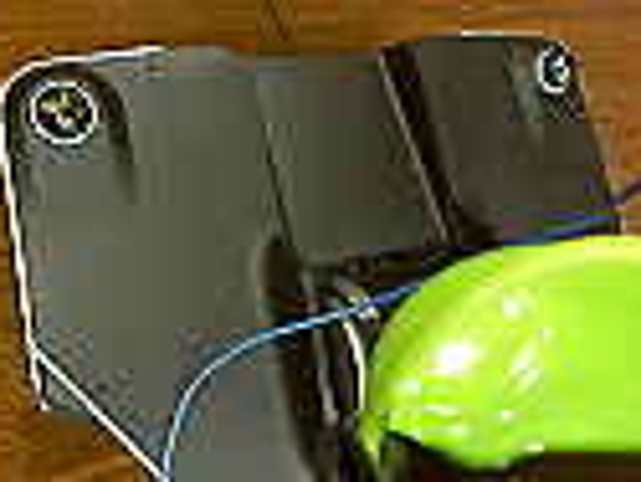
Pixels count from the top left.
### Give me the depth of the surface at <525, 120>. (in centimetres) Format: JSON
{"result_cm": 56.6}

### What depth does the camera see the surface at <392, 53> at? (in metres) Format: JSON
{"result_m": 0.551}

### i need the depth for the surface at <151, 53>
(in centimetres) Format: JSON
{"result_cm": 41.9}

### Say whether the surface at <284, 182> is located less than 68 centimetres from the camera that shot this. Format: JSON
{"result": true}

